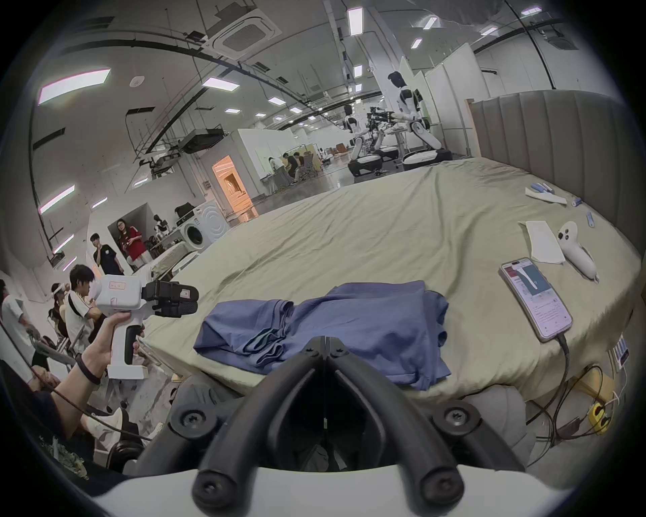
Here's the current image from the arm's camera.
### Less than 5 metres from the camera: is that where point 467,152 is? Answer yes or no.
yes

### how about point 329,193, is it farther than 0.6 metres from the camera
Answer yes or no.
yes

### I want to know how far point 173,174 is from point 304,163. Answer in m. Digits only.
5.60

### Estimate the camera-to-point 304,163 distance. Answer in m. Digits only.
6.88

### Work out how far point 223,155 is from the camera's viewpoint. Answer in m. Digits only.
6.46

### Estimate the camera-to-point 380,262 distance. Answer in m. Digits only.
0.38

